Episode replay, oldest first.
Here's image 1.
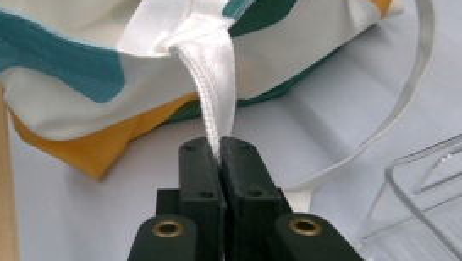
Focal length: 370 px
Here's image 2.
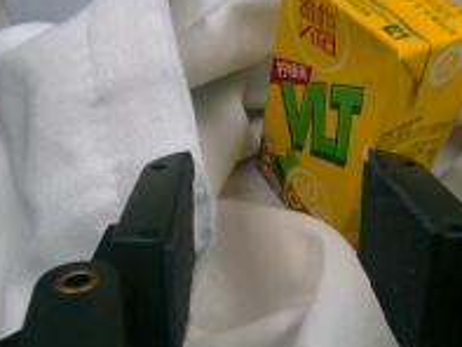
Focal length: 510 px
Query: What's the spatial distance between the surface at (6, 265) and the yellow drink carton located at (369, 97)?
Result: My estimate is 0.119 m.
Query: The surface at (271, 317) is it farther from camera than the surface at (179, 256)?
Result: Yes.
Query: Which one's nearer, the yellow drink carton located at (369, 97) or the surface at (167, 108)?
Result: The surface at (167, 108) is nearer the lens.
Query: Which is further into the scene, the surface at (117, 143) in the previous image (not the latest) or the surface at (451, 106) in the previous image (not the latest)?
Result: The surface at (451, 106) in the previous image (not the latest) is the more distant one.
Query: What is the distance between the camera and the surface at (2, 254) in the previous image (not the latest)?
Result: Estimated at 0.215 m.
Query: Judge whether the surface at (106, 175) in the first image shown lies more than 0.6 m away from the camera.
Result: No.
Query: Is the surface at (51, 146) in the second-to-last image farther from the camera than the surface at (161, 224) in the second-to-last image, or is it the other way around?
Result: The surface at (51, 146) in the second-to-last image is further away.
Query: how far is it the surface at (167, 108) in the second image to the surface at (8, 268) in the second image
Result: 0.070 m
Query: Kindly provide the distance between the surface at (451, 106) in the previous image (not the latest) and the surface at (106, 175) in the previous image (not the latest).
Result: ~0.278 m
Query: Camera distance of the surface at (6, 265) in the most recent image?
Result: I'd estimate 0.144 m.
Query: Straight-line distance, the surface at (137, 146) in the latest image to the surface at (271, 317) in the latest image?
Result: Estimated: 0.083 m.
